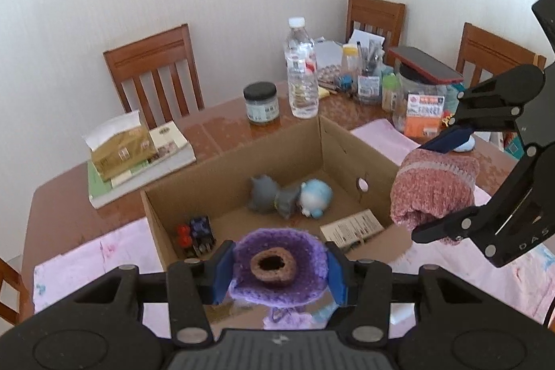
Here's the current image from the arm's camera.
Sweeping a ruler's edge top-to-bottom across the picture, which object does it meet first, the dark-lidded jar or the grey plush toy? The dark-lidded jar.
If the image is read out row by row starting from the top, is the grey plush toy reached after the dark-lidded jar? Yes.
